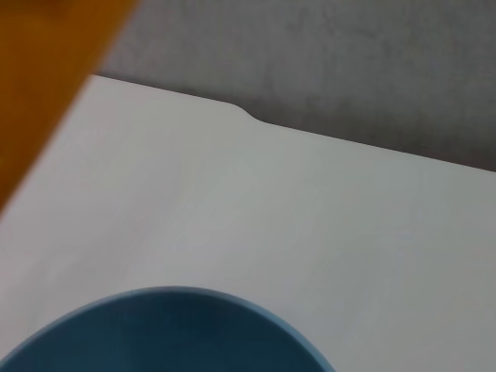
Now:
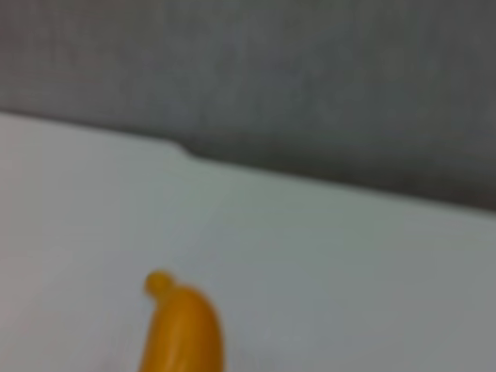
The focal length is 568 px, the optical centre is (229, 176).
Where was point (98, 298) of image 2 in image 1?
[176, 260]
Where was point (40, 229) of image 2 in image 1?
[109, 190]
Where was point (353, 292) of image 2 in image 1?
[437, 268]
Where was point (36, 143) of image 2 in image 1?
[93, 105]
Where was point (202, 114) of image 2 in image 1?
[265, 82]
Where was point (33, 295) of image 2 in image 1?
[110, 254]
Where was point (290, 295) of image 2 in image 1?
[372, 268]
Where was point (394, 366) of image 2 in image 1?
[488, 344]
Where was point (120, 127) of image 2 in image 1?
[176, 93]
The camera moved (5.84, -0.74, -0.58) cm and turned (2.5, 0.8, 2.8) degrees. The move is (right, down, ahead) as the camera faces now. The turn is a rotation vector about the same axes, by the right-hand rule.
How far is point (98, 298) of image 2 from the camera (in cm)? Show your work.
Same point in image 1: (176, 260)
Lens distortion: small
With the camera's turn undone = (176, 260) rotated by (-2.5, -0.8, -2.8) degrees = (172, 288)
Shift in x = 172 - 98 = 74 px
Pixels from centre = 172 - 229 = -57 px
Depth = (focal length × move right - pixels from centre × move ahead) / shift = (568 × 5.84 - (-57) × (-0.58)) / 74 = (3317.12 - 33.06) / 74 = 3284.06 / 74 = 44.4 cm
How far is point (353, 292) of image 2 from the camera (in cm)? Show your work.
Same point in image 1: (437, 268)
Lens distortion: small
With the camera's turn undone = (437, 268) rotated by (-2.5, -0.8, -2.8) degrees = (434, 283)
Shift in x = 434 - 353 = 81 px
Pixels from centre = 434 - 229 = 205 px
Depth = (focal length × move right - pixels from centre × move ahead) / shift = (568 × 5.84 - 205 × (-0.58)) / 81 = (3317.12 - (-118.9)) / 81 = 3436.02 / 81 = 42.4 cm
